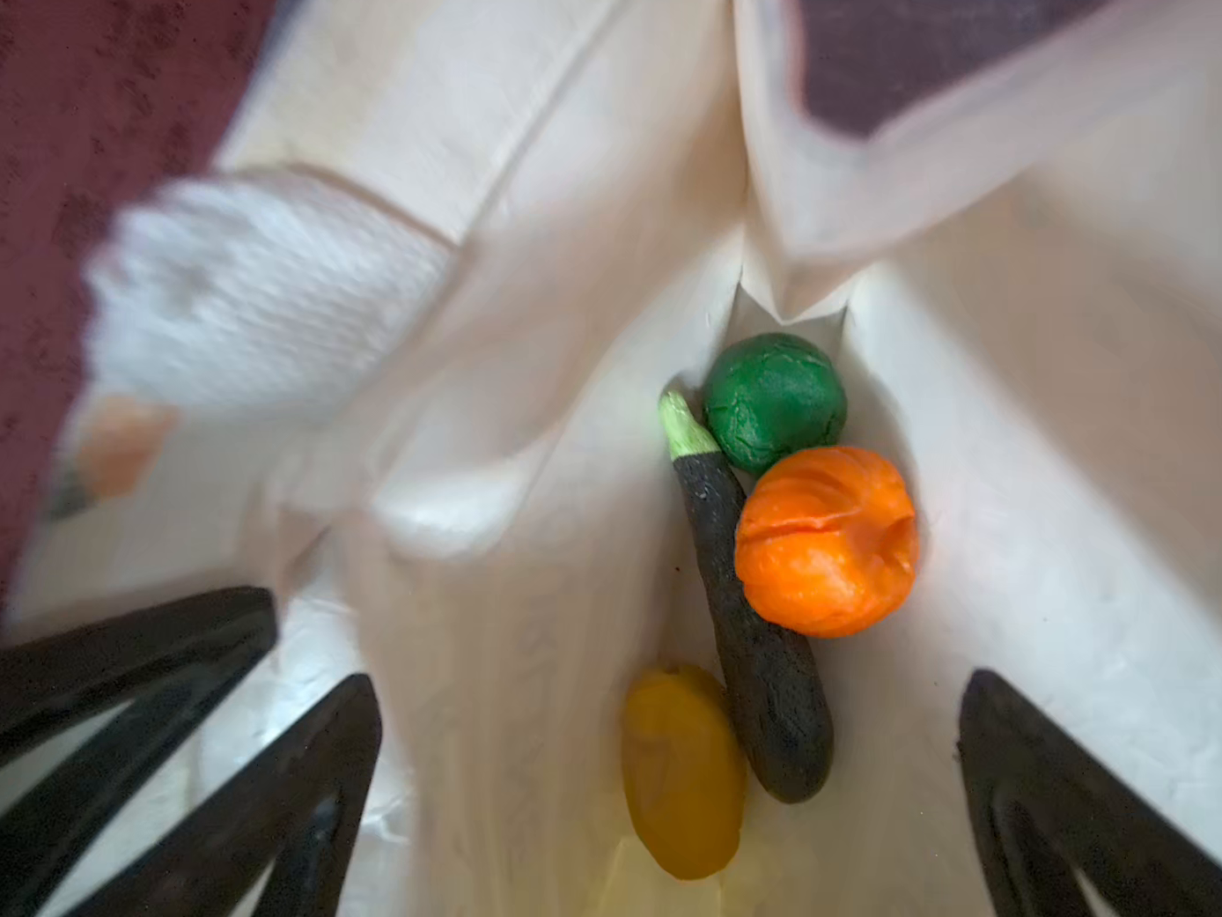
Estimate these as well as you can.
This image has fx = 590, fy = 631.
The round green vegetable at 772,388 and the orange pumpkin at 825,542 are 0.074 m apart.
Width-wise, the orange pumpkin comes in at 0.071 m.
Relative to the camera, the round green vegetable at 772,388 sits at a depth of 0.270 m.
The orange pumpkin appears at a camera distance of 0.217 m.
